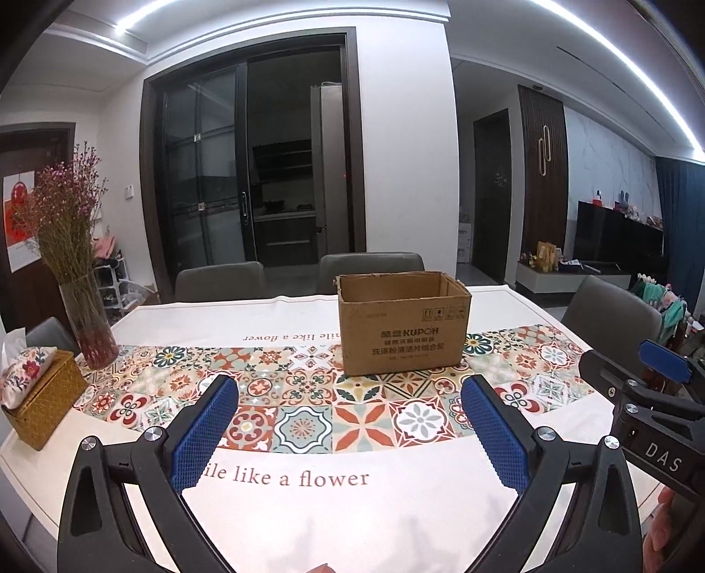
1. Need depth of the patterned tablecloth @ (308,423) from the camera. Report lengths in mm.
389 mm
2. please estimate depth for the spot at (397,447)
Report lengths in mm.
339 mm
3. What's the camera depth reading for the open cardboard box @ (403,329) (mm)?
455 mm
